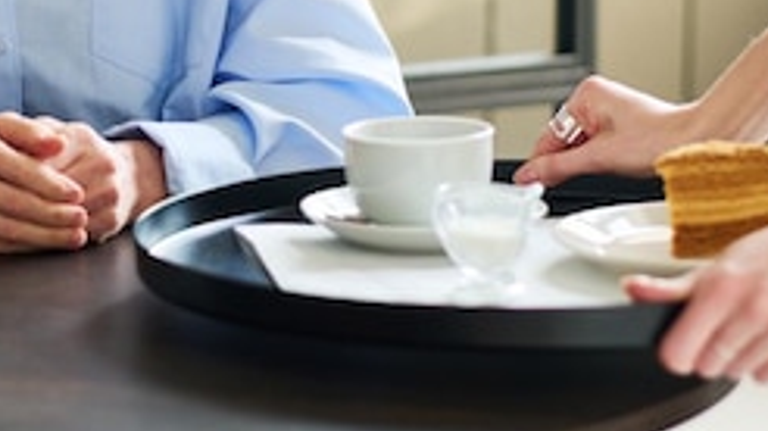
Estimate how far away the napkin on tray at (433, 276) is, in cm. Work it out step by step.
Edge pixels: (265, 273), (614, 276)
True span: about 21.3 cm
Apparent span = sqrt((614 - 265)^2 + (276 - 273)^2) = 349 px
Focal length: about 4210 px
Distance = focal length * true span / apparent span = 4210 * 21.3 / 349 = 256.9 cm
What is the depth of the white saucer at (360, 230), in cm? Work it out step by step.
Edge pixels: (314, 193), (438, 253)
True span: about 8.6 cm
Apparent span = sqrt((438 - 314)^2 + (253 - 193)^2) = 138 px
Distance = focal length * true span / apparent span = 4210 * 8.6 / 138 = 262.4 cm
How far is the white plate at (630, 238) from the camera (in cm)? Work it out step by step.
Edge pixels: (556, 222), (704, 262)
True span: about 9.5 cm
Apparent span = sqrt((704 - 556)^2 + (262 - 222)^2) = 153 px
Distance = focal length * true span / apparent span = 4210 * 9.5 / 153 = 261.4 cm
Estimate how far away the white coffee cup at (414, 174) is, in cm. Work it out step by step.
Edge pixels: (344, 169), (493, 169)
True span: about 9.3 cm
Apparent span = 493 - 344 = 149 px
Distance = focal length * true span / apparent span = 4210 * 9.3 / 149 = 262.8 cm
